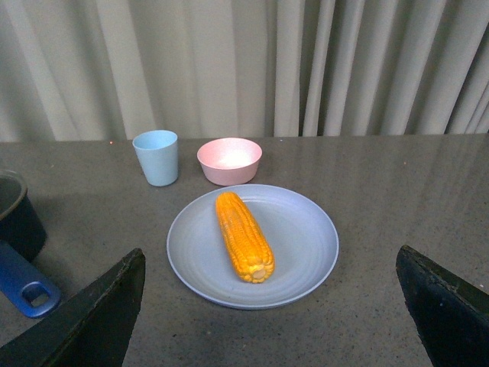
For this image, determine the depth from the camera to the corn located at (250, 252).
35.0cm
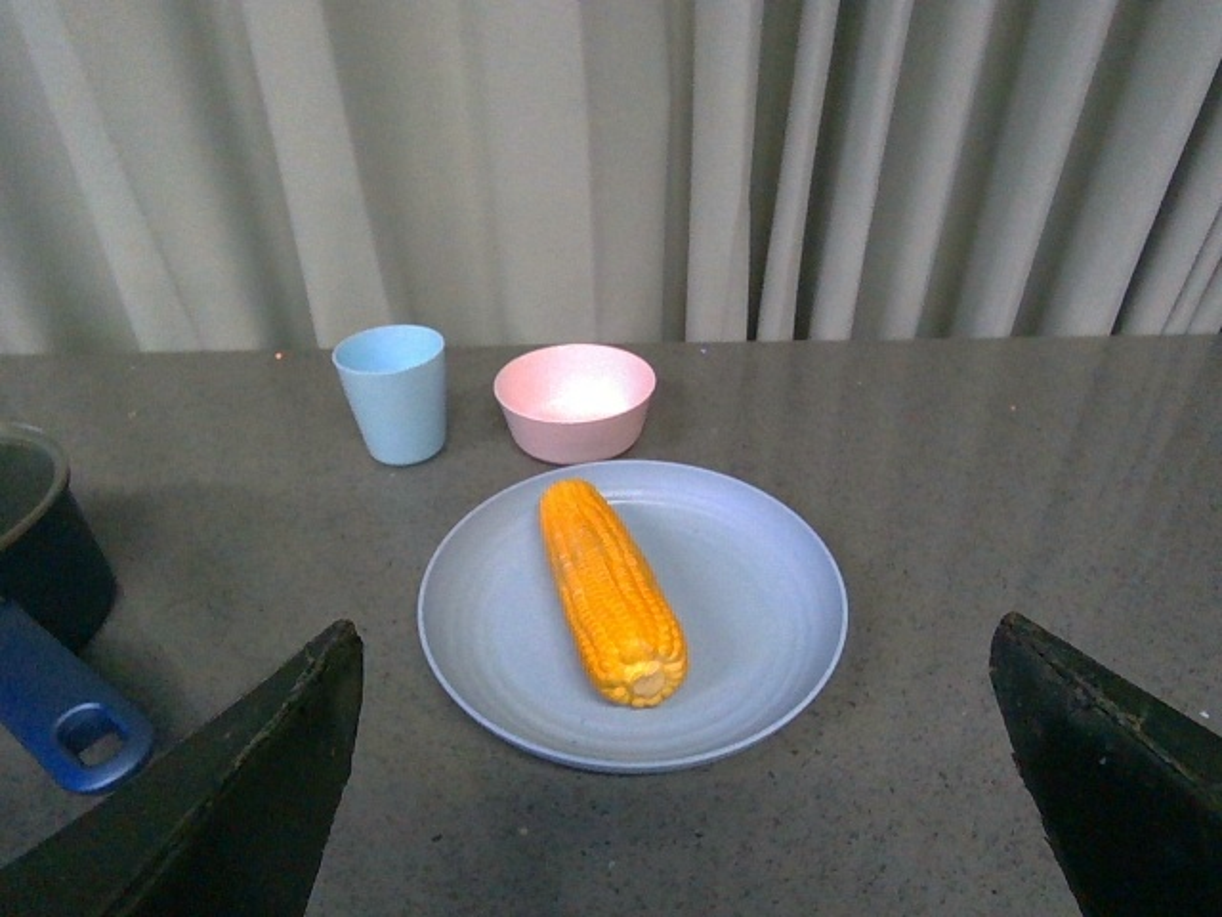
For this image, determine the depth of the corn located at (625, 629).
35.1cm
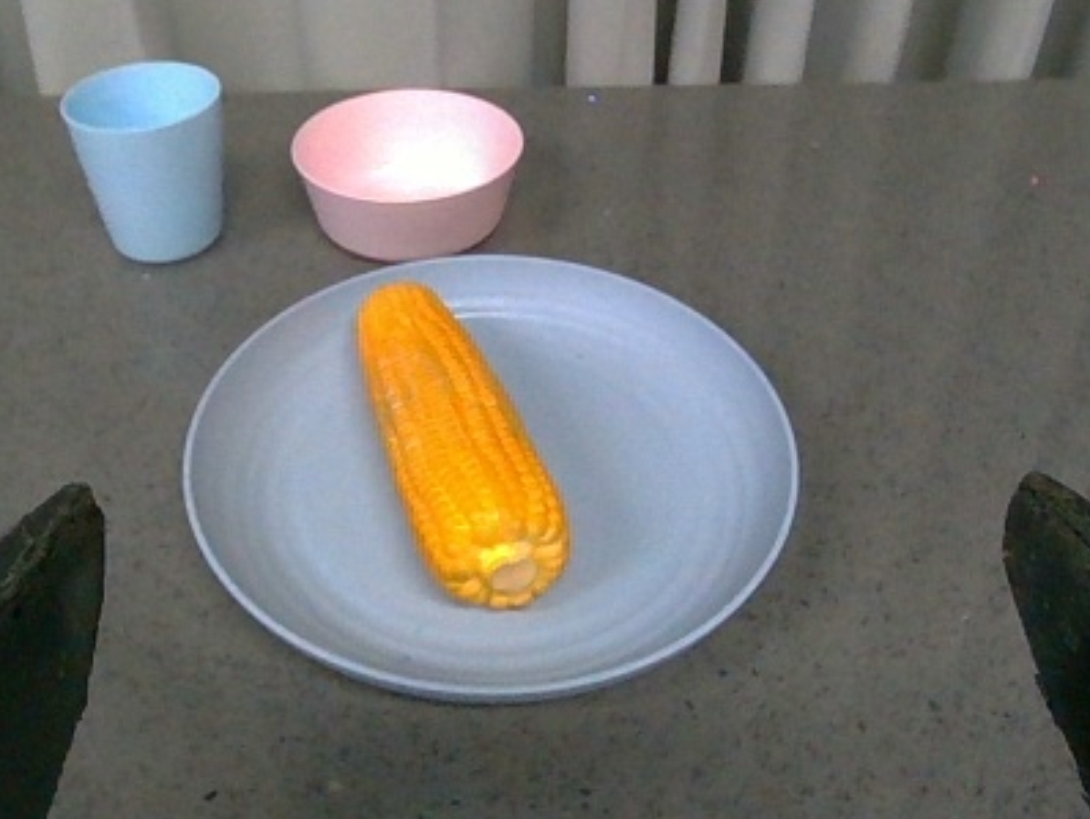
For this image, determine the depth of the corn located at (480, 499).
35.1cm
